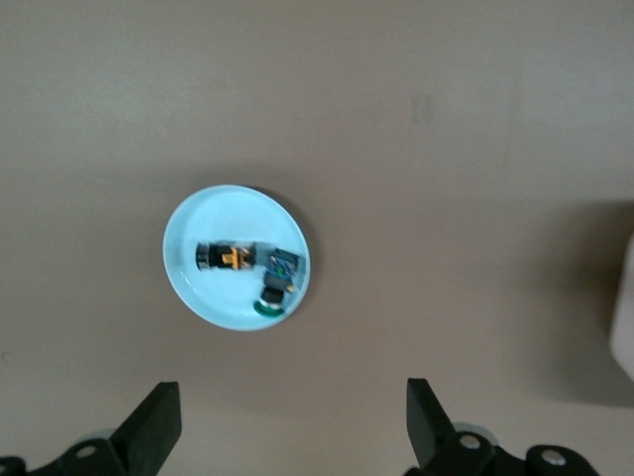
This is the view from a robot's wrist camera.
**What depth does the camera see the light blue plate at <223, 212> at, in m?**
Approximately 0.466m.

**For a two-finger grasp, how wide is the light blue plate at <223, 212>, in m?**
About 0.182m.

